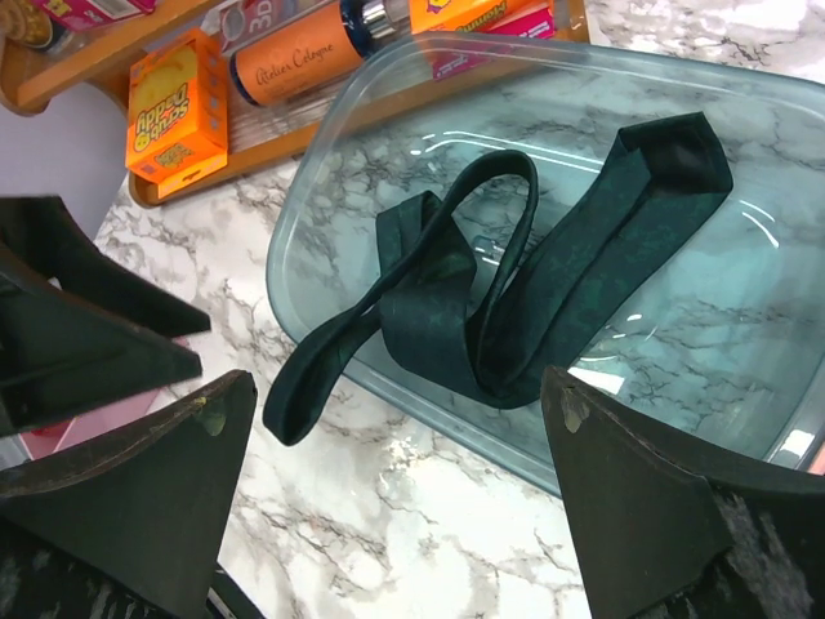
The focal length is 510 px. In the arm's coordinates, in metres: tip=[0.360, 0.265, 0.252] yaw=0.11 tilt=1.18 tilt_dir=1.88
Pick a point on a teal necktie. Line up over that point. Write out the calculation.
Teal necktie: pixel (663, 181)
Spot straight below the gripper: (552, 418)
Gap right in the image ≈ 0.090 m
Gap up in the image ≈ 0.152 m
Image right, in the arm's axes = (cos(yaw), sin(yaw)) = (cos(0.11), sin(0.11)) = (0.994, 0.110)
Image up, in the arm's axes = (-sin(yaw), cos(yaw)) = (-0.110, 0.994)
Move = gap right × image right + gap up × image up = 0.090 × (0.994, 0.110) + 0.152 × (-0.110, 0.994) = (0.073, 0.161) m
Target = tip + move = (0.360, 0.265) + (0.073, 0.161) = (0.433, 0.426) m
Length of the move = √(0.073² + 0.161²) = 0.177 m
Lined up to begin with (within 0.02 m)? 0.177 ≥ 0.02, so no
